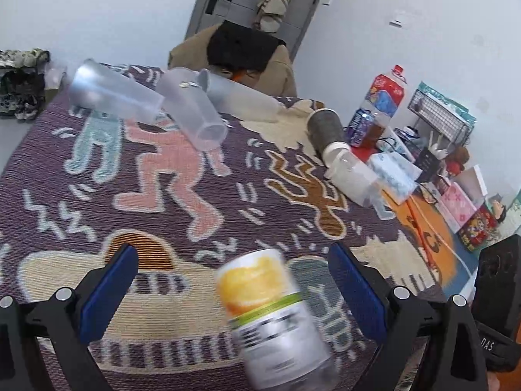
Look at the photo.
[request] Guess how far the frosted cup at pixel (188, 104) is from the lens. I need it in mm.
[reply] approximately 353 millimeters
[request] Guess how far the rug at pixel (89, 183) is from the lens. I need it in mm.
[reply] approximately 242 millimeters
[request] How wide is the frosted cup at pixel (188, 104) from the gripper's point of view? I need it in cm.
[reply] approximately 7 centimeters
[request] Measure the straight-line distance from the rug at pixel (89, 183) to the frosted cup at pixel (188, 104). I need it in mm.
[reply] approximately 191 millimeters
